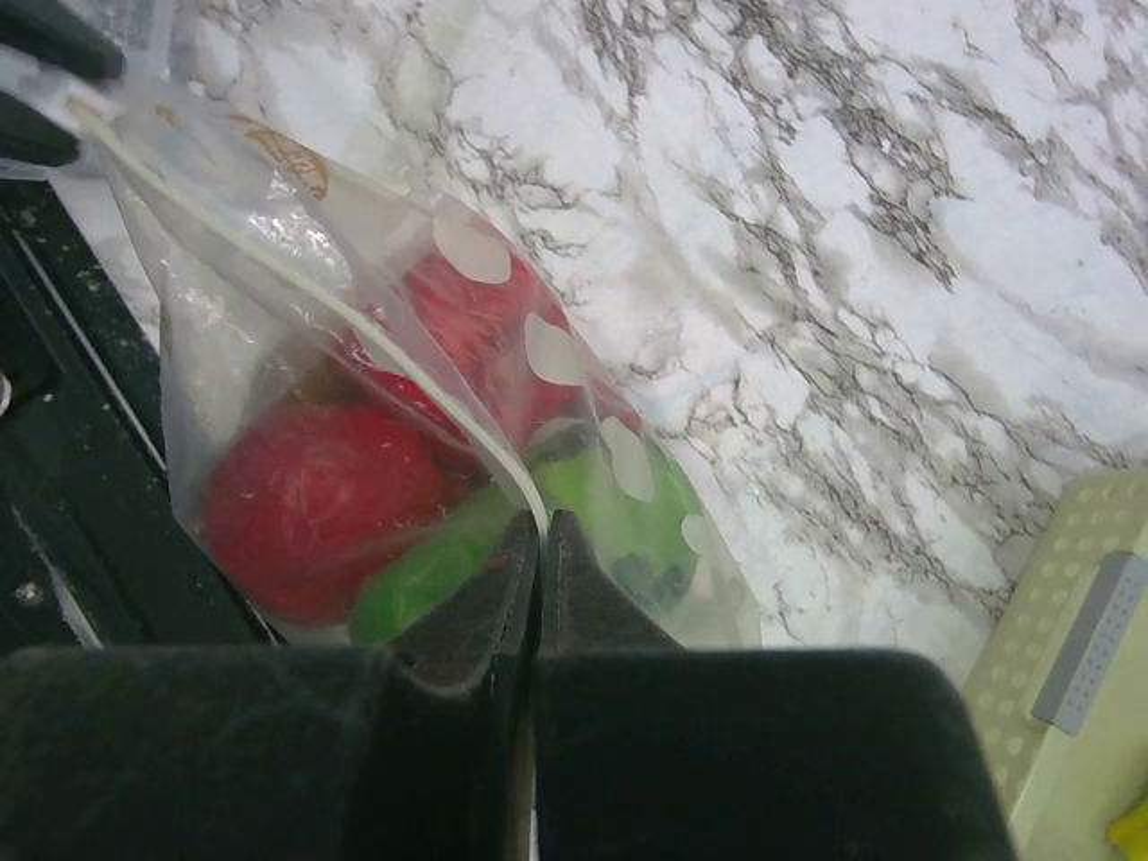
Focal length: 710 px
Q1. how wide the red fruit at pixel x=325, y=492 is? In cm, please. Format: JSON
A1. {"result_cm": 6.7}

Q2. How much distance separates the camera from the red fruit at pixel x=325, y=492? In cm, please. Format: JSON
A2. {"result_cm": 20.0}

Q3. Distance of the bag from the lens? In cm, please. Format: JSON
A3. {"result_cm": 20.3}

